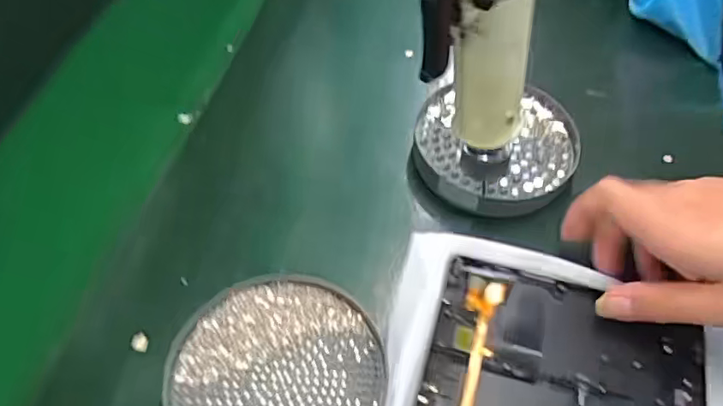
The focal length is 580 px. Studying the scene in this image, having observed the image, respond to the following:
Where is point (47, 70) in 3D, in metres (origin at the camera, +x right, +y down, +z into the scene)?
(-0.369, -0.155, 0.720)

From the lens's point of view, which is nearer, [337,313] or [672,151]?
[337,313]

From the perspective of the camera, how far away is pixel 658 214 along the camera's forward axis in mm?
300

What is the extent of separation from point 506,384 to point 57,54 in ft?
2.18

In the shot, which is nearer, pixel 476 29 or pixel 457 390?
pixel 476 29

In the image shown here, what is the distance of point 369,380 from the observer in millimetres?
313

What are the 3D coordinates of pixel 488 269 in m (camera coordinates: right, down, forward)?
(0.080, 0.042, 0.354)

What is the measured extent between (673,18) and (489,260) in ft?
1.00

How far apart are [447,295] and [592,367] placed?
3.61 inches

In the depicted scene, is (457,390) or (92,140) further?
(92,140)

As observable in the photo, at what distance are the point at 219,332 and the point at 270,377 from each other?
0.04 metres

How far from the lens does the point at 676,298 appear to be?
300mm

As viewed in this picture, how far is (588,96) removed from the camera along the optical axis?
1.515ft

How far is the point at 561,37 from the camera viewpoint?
504 millimetres

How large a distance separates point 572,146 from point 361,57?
21.0 centimetres

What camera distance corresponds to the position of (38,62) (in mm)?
710

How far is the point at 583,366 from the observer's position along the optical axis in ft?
1.05

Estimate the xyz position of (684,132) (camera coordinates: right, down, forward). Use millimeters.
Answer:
(250, -54, 437)

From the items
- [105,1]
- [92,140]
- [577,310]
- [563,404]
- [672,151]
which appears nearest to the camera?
[563,404]

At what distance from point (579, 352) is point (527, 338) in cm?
3.1

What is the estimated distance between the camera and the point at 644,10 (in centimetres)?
51.2

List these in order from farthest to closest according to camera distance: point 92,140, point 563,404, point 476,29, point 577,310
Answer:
point 92,140 → point 577,310 → point 563,404 → point 476,29

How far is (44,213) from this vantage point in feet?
1.62
